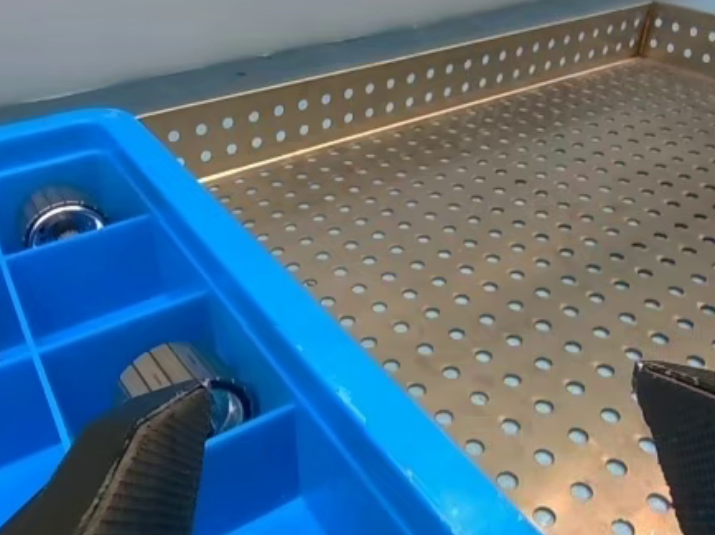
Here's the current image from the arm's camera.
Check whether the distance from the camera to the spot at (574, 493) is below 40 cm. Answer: Yes
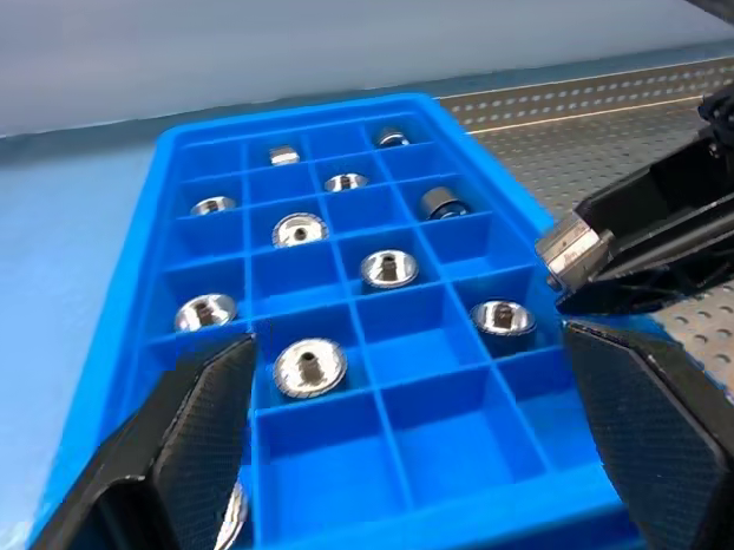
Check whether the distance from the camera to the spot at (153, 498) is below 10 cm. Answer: Yes
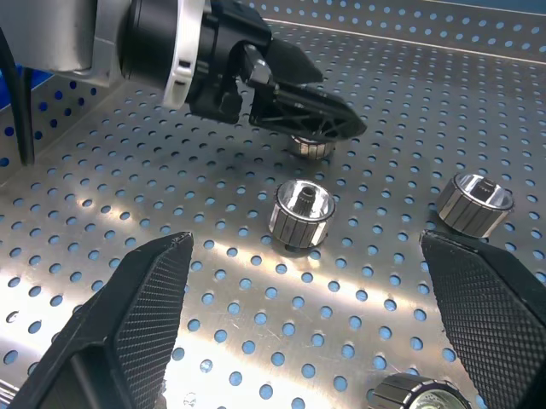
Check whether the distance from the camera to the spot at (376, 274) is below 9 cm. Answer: No
